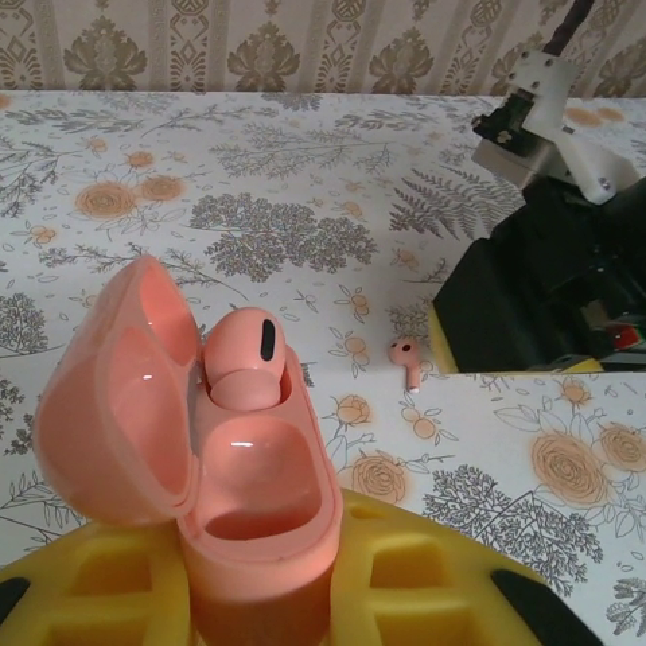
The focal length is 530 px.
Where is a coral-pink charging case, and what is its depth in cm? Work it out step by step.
Pixel: (228, 504)
Edges: (66, 352), (338, 531)
Size in the image = √((338 - 66)² + (531 - 352)²) = 326 px
True size ≈ 4.0 cm
Depth = focal length · true size / size in the image = 530 · 4.0 / 326 = 6.5 cm
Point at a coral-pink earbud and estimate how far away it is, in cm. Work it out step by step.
Pixel: (246, 346)
Edges: (203, 359), (284, 359)
Size in the image = 284 - 203 = 81 px
True size ≈ 1.4 cm
Depth = focal length · true size / size in the image = 530 · 1.4 / 81 = 9.2 cm
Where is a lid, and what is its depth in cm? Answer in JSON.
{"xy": [112, 431], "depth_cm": 5.3}
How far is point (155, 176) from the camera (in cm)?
39.2
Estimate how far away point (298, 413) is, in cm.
8.3
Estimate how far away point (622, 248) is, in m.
0.189
